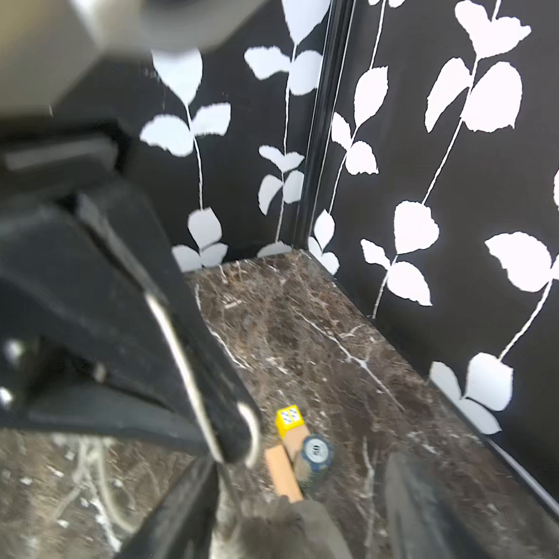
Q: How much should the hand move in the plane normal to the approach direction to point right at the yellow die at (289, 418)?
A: Left: 0.016 metres; down: 0.258 metres.
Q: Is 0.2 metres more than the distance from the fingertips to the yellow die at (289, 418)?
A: Nope.
